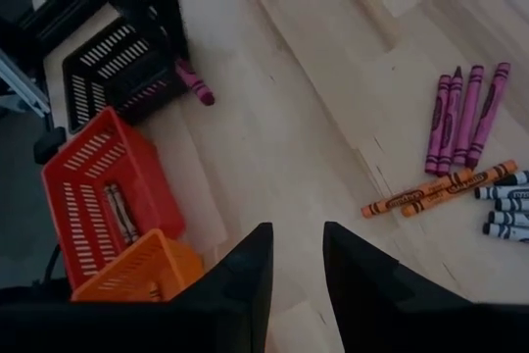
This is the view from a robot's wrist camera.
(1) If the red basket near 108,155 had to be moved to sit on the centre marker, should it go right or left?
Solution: Right.
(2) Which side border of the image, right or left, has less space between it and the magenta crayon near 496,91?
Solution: Right.
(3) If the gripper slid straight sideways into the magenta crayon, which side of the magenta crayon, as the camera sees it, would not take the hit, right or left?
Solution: Right.
